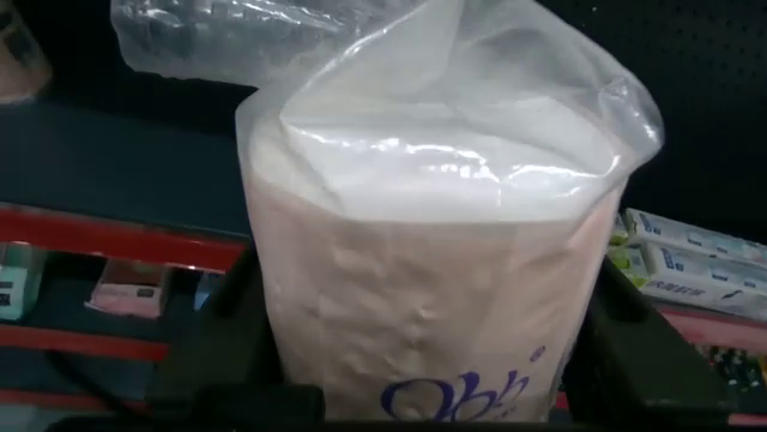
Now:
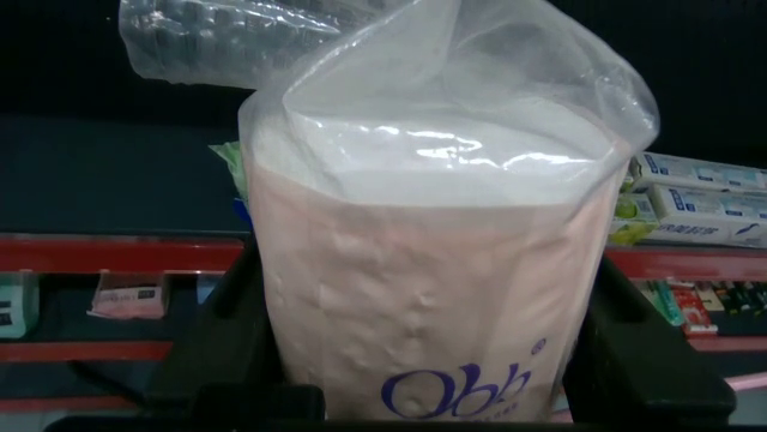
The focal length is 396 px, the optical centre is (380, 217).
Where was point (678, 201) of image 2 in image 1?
[669, 260]
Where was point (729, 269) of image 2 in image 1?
[714, 333]
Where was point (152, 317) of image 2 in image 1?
[148, 316]
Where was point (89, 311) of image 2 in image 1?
[86, 302]
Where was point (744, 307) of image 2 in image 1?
[731, 382]
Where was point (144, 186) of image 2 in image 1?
[173, 184]
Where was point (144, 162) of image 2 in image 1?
[176, 162]
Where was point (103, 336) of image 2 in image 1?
[96, 329]
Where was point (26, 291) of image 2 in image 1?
[30, 275]
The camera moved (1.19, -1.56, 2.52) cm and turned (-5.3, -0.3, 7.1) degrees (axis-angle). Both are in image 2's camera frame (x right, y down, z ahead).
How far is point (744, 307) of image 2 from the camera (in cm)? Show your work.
Same point in image 1: (731, 382)
Lens distortion: small
With the camera's turn undone = (731, 382) rotated by (5.3, 0.3, -7.1) degrees = (740, 298)
Shift in y = 298 - 307 = -9 px, too small to triangulate
Depth by eye ≈ 91.1 cm
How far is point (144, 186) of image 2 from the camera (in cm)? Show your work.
Same point in image 1: (173, 184)
Lens distortion: small
With the camera's turn undone = (173, 184) rotated by (5.3, 0.3, -7.1) degrees = (169, 173)
Shift in x = 169 - 144 = 25 px
Pixels from centre = 169 - 380 = -211 px
Depth = (focal length * move right - pixels from centre * move ahead) / shift = (396 * 1.19 - (-211) * 2.52) / 25 = (471.24 - (-531.72)) / 25 = 1002.96 / 25 = 40.1 cm
